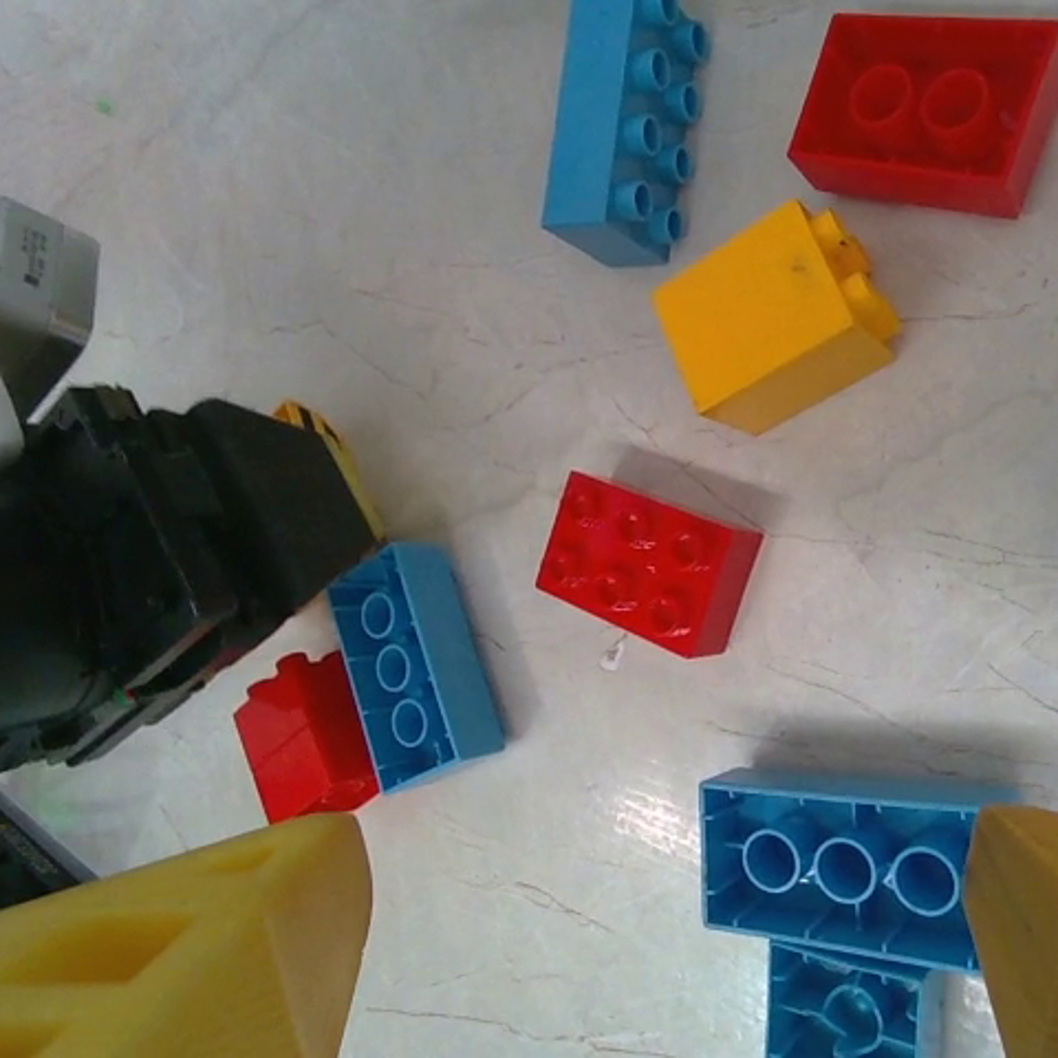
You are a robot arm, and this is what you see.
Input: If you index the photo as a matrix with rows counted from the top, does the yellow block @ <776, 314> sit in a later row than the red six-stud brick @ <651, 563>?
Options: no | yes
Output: no
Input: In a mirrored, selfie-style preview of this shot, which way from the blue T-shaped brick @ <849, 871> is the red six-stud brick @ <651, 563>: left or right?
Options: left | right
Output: right
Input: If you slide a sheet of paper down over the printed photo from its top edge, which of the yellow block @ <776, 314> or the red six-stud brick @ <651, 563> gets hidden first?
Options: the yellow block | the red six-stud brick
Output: the yellow block
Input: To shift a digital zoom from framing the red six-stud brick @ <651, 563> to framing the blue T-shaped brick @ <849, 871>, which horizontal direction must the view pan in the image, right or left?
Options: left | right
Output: right
